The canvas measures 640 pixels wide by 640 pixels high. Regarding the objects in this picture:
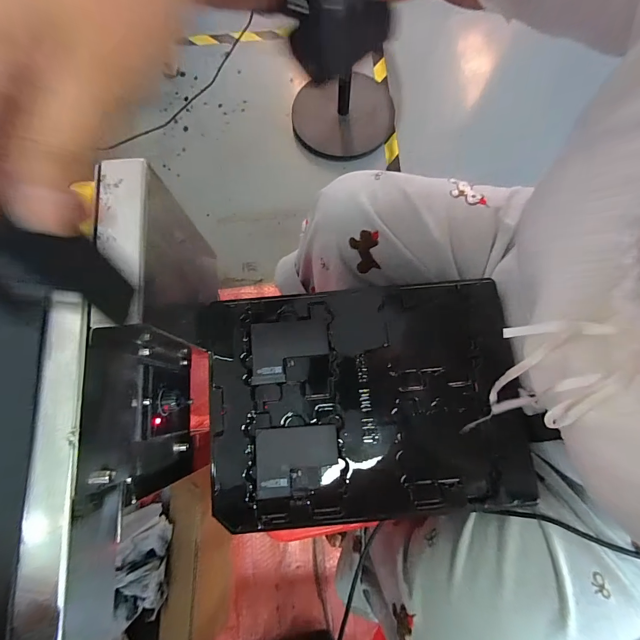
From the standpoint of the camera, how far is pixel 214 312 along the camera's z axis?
1.128ft

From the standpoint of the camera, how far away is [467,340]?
33.9cm

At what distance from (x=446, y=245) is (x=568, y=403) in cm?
28.0

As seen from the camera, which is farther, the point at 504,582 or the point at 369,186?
the point at 369,186

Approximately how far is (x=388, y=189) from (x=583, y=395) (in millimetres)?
345

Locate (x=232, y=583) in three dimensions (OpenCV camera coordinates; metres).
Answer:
(-0.207, 0.625, 0.813)

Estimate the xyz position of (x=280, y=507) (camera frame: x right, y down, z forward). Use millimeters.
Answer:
(-36, 169, 309)

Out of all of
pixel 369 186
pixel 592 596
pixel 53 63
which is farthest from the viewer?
pixel 369 186

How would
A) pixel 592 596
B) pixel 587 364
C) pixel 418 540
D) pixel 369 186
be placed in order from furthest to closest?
pixel 369 186
pixel 418 540
pixel 592 596
pixel 587 364

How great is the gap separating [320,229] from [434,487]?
0.355m

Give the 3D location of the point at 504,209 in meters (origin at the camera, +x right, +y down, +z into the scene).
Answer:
(0.224, -0.133, 0.416)

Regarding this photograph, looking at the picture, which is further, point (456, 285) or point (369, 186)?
point (369, 186)

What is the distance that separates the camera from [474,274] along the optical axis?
407 mm

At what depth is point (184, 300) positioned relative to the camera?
22.48 inches

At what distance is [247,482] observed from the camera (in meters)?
0.312

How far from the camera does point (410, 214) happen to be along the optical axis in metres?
0.426

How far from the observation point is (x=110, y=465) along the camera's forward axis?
0.226 m

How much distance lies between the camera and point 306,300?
1.139 ft

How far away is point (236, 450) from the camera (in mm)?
318

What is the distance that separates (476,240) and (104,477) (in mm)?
419

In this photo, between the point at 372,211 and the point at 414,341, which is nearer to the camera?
the point at 414,341

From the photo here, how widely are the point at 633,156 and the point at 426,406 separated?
0.786ft

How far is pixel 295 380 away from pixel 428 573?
0.252 m
